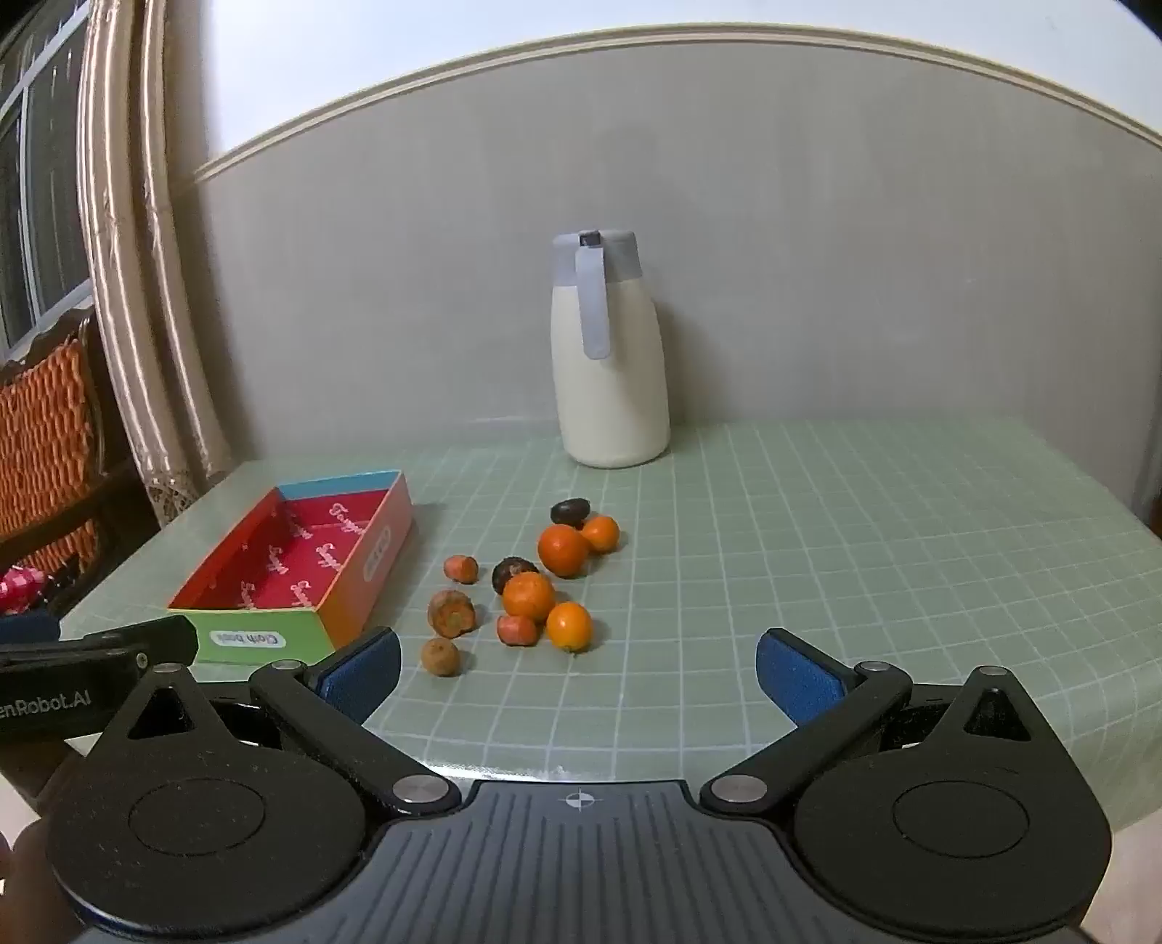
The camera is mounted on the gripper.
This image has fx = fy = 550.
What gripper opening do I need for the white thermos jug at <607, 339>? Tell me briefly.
The white thermos jug at <607, 339> is roughly 4.7 inches across.
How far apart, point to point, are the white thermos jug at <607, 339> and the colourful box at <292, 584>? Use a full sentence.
The estimated distance from the colourful box at <292, 584> to the white thermos jug at <607, 339> is 15.1 inches.
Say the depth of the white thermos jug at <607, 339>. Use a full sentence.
The distance between the lens and the white thermos jug at <607, 339> is 19.8 inches.
